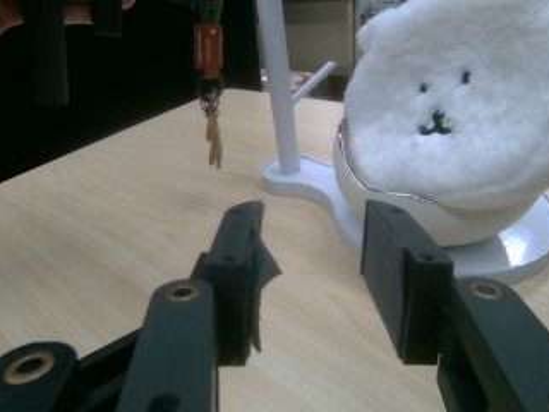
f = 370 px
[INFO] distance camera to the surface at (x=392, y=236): 3 in.
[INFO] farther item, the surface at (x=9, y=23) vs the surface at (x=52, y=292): The surface at (x=52, y=292).
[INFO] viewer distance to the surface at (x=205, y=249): 12 in.
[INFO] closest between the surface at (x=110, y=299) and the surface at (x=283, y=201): The surface at (x=110, y=299).
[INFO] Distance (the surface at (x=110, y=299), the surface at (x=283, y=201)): 7 in.
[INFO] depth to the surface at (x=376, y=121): 10 in.
